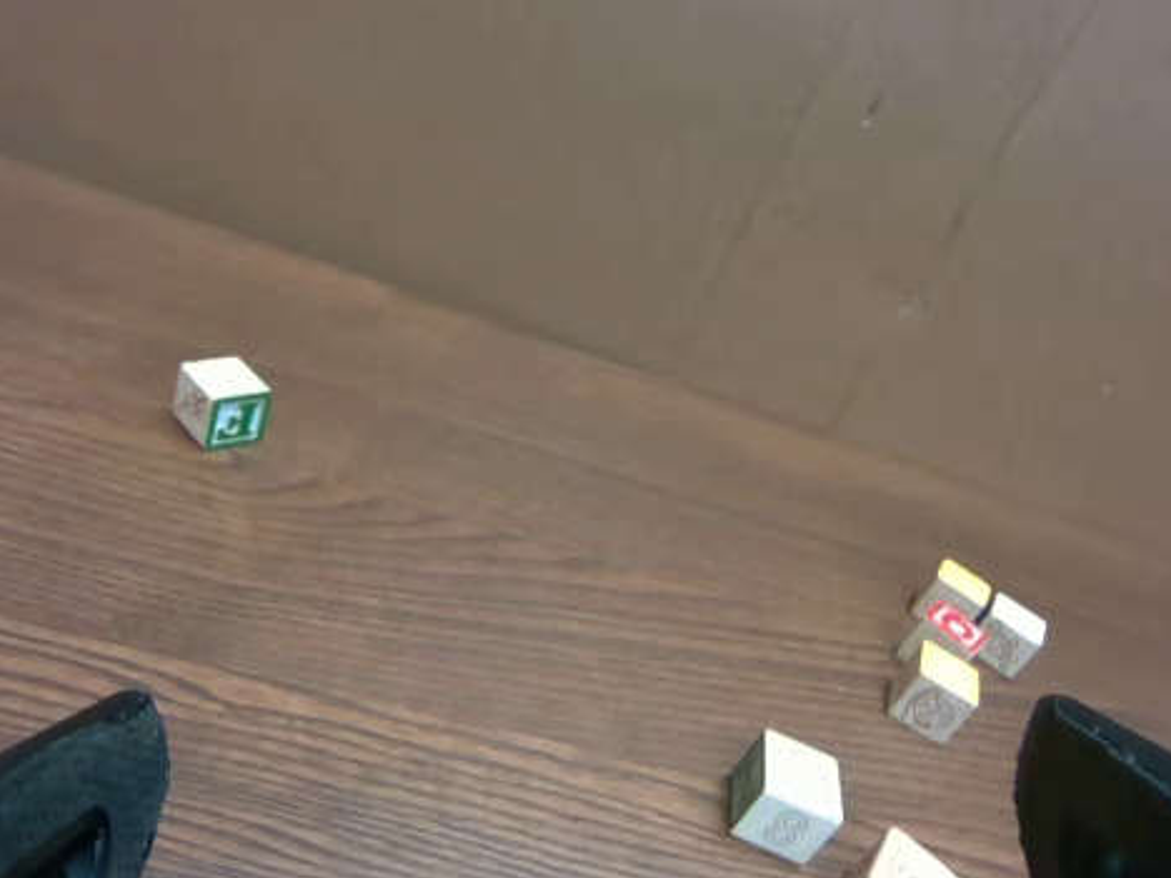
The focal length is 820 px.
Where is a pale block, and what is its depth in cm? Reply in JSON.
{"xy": [1014, 626], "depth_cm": 45.4}
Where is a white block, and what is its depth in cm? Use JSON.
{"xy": [937, 684], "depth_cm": 38.0}
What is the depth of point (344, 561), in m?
0.345
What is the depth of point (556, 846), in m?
0.272
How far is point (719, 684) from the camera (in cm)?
36.8
